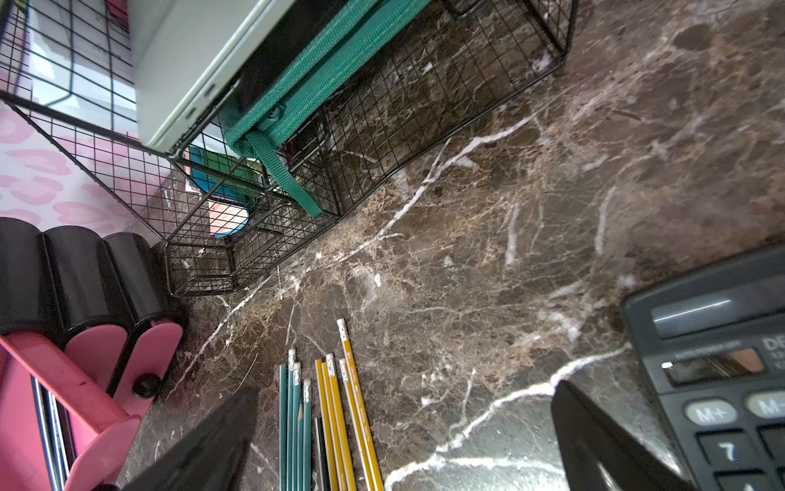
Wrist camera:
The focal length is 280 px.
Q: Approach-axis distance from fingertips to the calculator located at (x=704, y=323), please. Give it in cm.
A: 3.9 centimeters
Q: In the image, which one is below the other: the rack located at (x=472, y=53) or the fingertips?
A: the fingertips
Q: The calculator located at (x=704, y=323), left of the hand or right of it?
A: right
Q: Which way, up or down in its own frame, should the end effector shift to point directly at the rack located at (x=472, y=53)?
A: up
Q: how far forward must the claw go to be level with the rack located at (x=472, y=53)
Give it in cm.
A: 21.2 centimeters
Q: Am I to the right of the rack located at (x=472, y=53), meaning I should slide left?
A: no
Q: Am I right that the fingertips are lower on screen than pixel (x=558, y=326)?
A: yes
